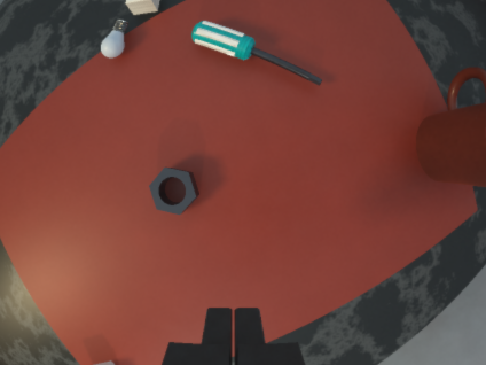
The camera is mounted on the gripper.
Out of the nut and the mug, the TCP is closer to the nut.
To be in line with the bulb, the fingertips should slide ninety-seven millimetres left.
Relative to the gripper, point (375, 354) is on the right.
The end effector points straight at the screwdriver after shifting six millimetres right and one hundred sixty-eight millimetres up.
